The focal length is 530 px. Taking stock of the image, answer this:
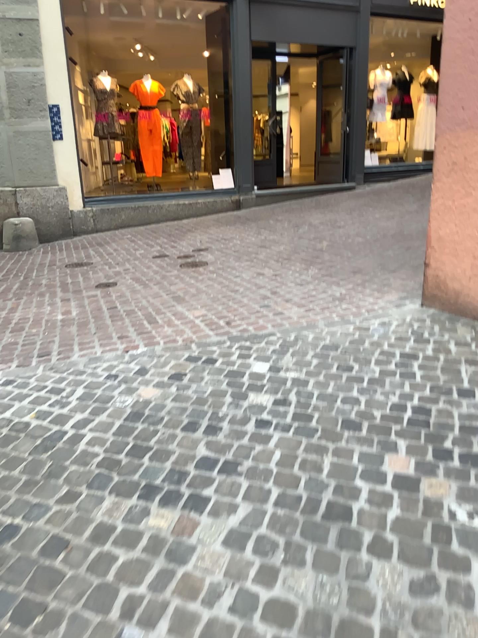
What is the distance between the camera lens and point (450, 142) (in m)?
3.09

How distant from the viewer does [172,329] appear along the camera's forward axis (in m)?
3.38

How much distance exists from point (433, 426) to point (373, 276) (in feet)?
6.87

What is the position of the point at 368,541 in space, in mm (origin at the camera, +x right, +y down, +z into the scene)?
(416, 728, 1678)

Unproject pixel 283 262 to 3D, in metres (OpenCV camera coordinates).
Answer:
(0.42, -0.46, 4.78)

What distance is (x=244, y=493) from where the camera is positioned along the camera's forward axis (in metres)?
1.91

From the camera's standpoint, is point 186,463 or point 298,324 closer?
point 186,463

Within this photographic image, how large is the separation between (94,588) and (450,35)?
3250 mm

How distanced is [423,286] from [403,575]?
235cm

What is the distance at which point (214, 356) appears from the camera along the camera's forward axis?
116 inches

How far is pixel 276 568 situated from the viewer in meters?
1.61

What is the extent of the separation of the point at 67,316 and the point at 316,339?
185 centimetres

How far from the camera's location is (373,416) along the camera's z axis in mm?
2305

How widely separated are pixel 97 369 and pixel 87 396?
30 cm

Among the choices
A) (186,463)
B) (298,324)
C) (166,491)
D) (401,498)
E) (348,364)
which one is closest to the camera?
(401,498)

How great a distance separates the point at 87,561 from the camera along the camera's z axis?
5.57 feet

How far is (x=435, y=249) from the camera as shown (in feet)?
11.0

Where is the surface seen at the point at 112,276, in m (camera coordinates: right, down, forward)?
(-1.16, -0.33, 4.87)

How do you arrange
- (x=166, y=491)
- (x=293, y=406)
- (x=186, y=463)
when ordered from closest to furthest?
1. (x=166, y=491)
2. (x=186, y=463)
3. (x=293, y=406)

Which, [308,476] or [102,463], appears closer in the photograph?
[308,476]

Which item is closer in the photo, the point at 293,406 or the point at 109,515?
the point at 109,515

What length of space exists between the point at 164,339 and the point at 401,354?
1386 millimetres

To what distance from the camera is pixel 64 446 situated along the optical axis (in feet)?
7.36
